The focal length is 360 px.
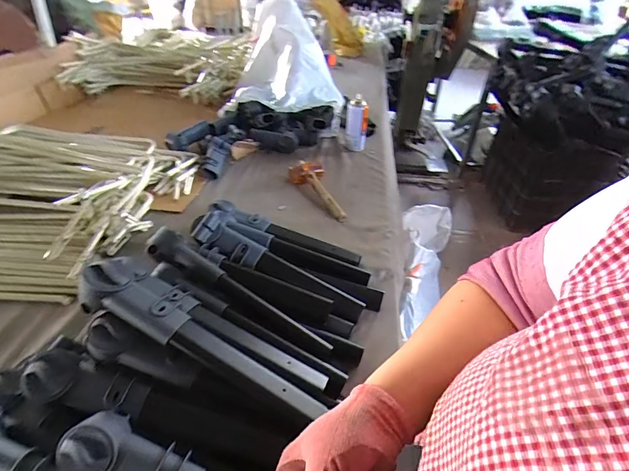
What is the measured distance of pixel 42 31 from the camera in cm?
148.1

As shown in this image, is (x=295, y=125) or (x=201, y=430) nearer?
(x=201, y=430)

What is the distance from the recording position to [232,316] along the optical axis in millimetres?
609

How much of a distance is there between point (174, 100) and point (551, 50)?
215.1 centimetres

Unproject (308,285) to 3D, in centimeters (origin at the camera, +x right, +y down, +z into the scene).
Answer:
(-1.2, 9.9, 71.7)

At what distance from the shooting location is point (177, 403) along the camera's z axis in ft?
1.615

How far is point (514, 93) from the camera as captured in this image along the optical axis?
192.4cm

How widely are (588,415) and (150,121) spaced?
1.739m

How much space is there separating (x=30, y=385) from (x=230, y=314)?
27.4 cm

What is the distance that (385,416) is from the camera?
0.983ft

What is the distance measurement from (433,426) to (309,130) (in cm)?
116.4

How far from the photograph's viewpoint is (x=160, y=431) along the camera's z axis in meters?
0.481

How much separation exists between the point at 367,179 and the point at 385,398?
2.890 ft

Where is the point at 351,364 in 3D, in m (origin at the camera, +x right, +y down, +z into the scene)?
(0.064, 0.227, 0.631)

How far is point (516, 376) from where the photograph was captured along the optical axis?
0.205 metres

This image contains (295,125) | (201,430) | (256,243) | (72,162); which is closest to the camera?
(201,430)

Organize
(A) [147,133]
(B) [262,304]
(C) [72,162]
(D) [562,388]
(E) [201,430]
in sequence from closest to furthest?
(D) [562,388] < (E) [201,430] < (B) [262,304] < (C) [72,162] < (A) [147,133]

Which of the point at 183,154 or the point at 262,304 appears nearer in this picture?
the point at 262,304

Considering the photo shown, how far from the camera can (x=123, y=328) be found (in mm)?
497

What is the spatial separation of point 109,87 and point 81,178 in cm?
107.9

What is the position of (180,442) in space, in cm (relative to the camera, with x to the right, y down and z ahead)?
(-17.7, 27.5, 47.9)

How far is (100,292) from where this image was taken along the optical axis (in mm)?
496

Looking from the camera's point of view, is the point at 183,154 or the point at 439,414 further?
the point at 183,154
